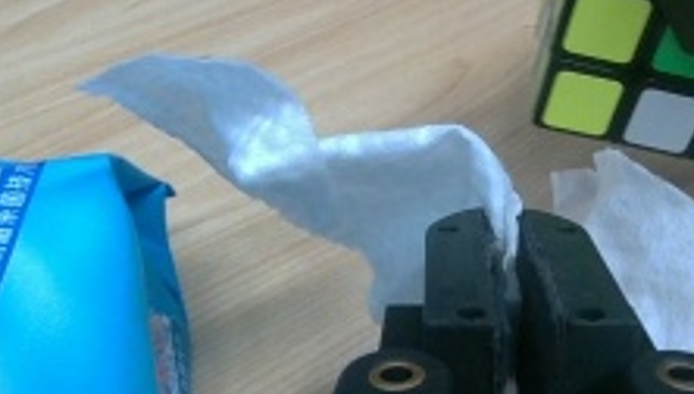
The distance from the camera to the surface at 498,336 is 7.6cm.
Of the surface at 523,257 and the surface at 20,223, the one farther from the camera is the surface at 20,223.
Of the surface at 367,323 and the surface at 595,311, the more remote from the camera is the surface at 367,323.
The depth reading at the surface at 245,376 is 16.8cm.
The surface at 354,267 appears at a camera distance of 18.9cm.
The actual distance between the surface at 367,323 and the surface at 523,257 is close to 9.0cm.
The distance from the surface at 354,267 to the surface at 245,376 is 4.2cm.
